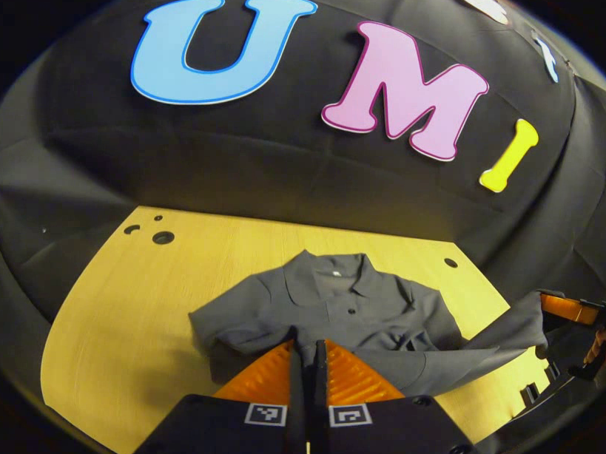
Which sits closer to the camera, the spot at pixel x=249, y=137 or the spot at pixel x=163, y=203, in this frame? Pretty sure it's the spot at pixel x=249, y=137.
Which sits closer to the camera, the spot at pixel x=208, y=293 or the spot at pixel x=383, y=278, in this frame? Pretty sure it's the spot at pixel x=208, y=293.
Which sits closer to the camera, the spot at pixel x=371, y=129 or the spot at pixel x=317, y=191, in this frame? Pretty sure it's the spot at pixel x=371, y=129.
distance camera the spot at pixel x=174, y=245 Close to 47.4 centimetres.
